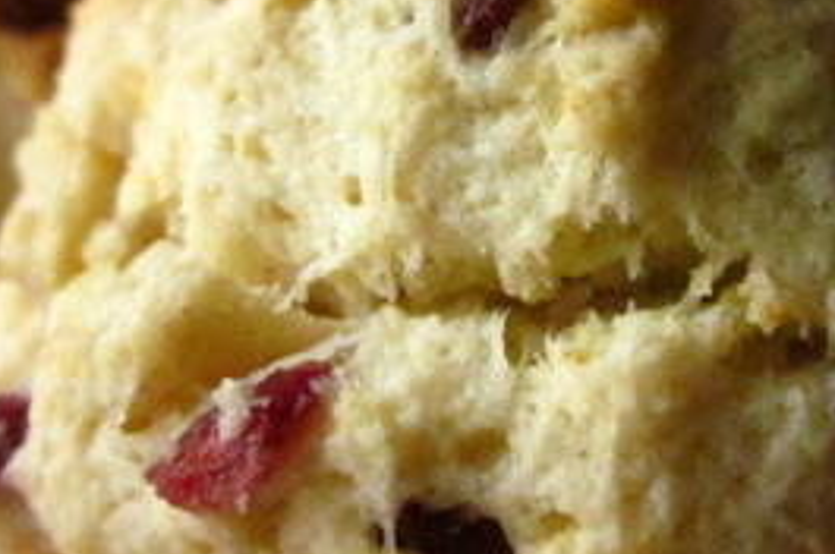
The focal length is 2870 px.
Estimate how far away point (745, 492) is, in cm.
13.5
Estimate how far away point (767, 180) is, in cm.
13.7
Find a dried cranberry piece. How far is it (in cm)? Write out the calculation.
Position in the image: (244, 445)
Edges: (171, 502), (332, 373)
Span in pixels = √((332 − 171)² + (502 − 373)²) = 206 px
Actual span ≈ 1.0 cm
Distance from the camera = focal length × actual span / span in pixels = 2870 × 1.0 / 206 = 13.9 cm
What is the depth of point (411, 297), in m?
0.141
